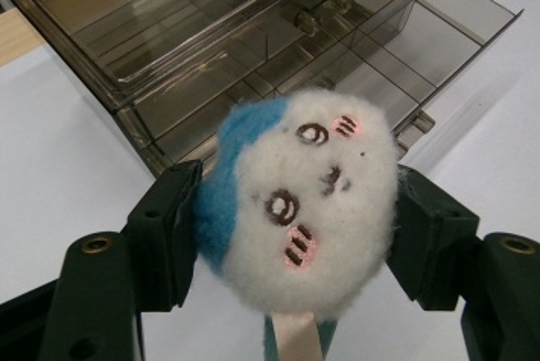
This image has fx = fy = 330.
In camera coordinates, the small plush toy has a depth of 69 millimetres.
